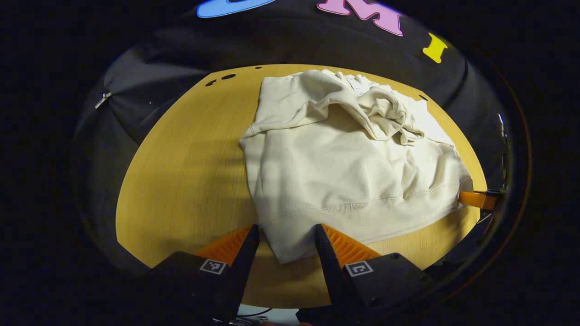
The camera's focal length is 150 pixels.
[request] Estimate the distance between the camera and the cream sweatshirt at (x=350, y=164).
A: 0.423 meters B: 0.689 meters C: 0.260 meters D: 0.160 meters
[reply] D: 0.160 meters
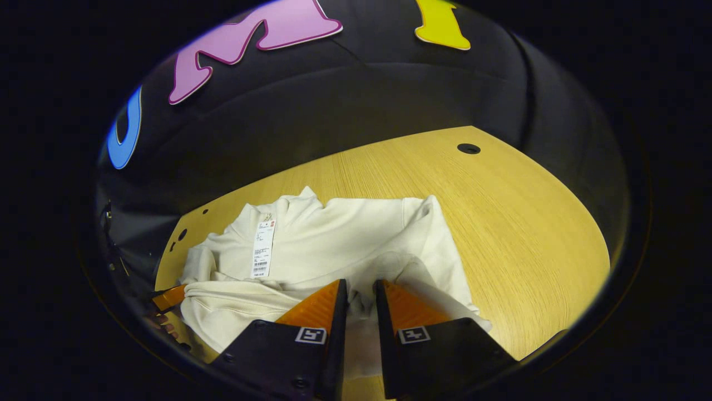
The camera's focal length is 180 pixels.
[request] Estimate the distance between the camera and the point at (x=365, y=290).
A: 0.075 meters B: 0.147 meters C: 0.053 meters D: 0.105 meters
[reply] B: 0.147 meters
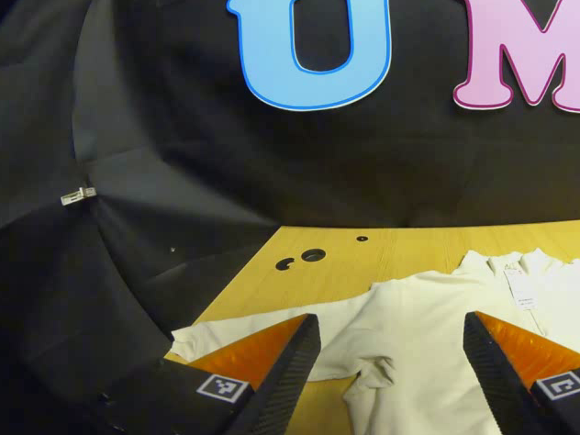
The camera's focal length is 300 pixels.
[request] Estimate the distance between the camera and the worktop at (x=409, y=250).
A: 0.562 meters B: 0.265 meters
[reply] A: 0.562 meters
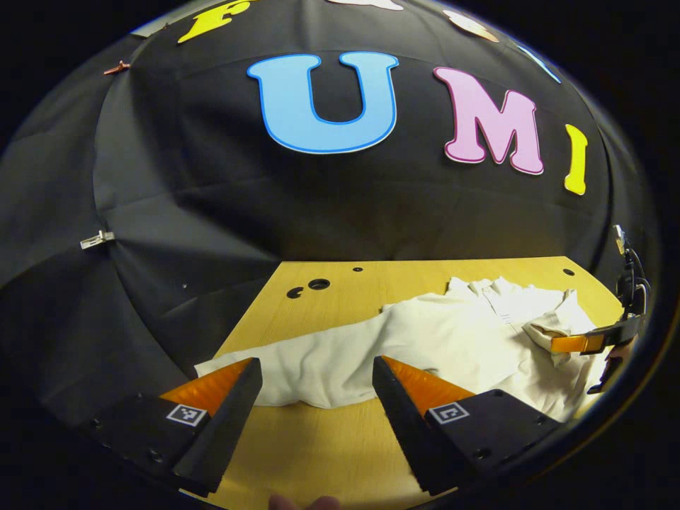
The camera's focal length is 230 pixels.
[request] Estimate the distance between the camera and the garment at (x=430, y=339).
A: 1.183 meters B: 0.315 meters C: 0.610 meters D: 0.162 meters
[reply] B: 0.315 meters
